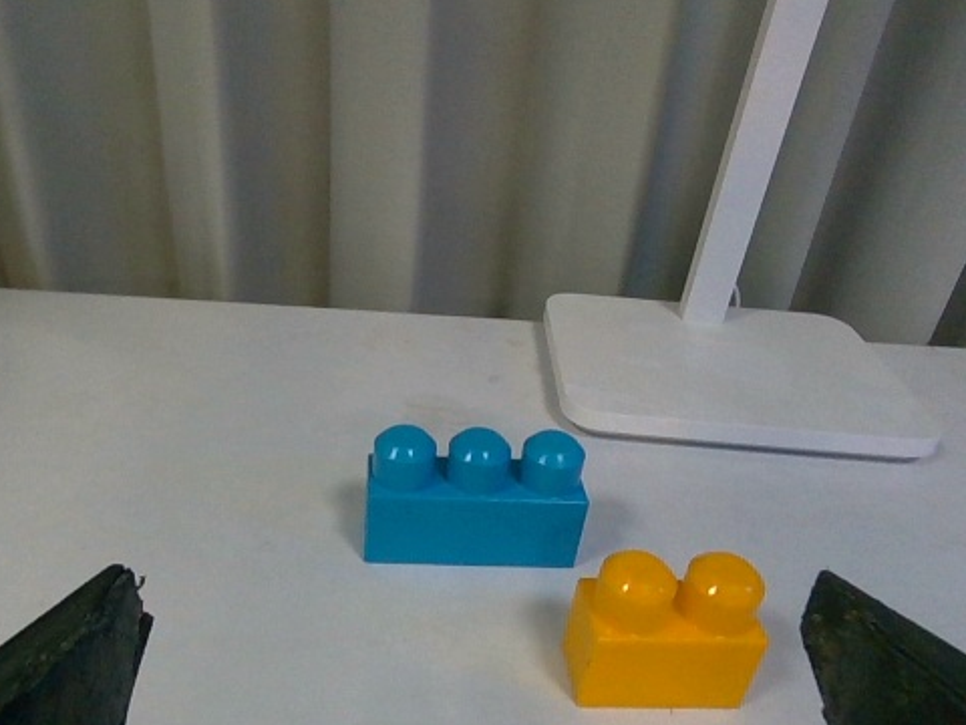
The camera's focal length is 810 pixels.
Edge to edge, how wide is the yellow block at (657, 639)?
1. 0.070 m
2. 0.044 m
1
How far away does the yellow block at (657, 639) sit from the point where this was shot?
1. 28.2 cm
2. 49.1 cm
1
